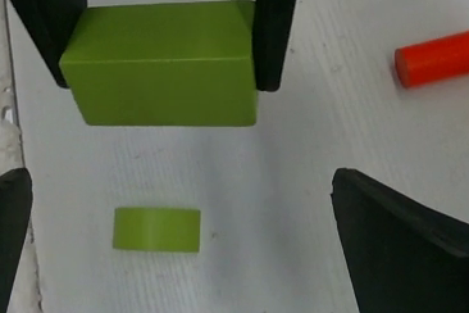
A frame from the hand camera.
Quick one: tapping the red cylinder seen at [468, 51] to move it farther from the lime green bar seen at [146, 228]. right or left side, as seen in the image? Left.
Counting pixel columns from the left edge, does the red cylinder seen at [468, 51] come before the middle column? No.
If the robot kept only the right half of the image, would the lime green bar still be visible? No.
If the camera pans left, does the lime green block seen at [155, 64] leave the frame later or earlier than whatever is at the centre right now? Later.
